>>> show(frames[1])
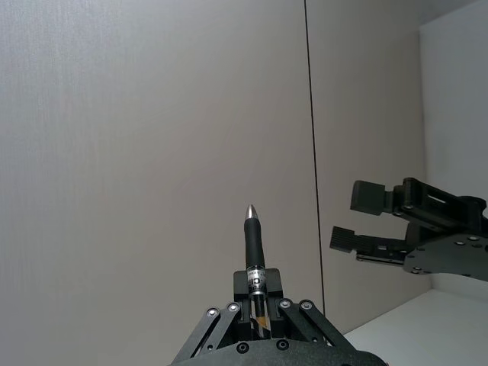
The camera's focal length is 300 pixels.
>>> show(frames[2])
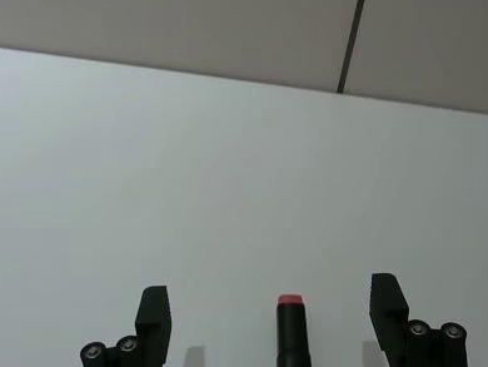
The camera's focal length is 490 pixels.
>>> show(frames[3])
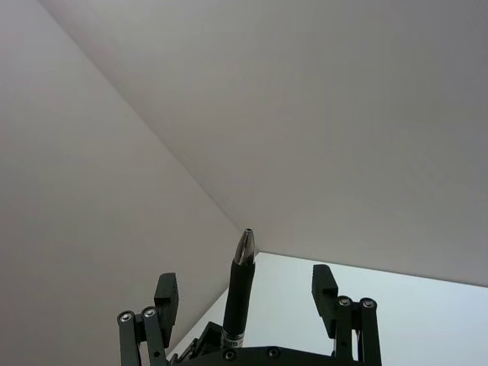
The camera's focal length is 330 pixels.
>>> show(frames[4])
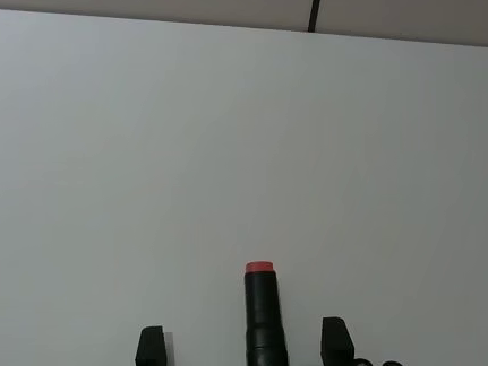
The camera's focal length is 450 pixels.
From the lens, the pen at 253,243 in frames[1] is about 0.170 m away.
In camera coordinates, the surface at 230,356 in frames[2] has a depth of 0.246 m.
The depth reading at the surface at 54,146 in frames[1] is 0.325 m.
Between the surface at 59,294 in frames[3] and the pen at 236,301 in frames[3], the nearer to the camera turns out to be the pen at 236,301 in frames[3].
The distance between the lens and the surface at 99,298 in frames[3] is 0.708 m.
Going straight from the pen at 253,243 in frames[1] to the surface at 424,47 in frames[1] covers 0.823 m.
